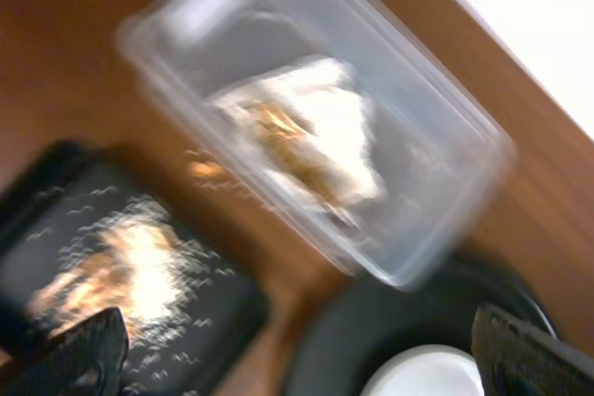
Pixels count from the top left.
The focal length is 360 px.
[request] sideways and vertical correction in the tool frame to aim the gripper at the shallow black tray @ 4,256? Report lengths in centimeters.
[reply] left: 29.4, down: 13.2
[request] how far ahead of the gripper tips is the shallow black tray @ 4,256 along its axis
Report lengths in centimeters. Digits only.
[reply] 21.6
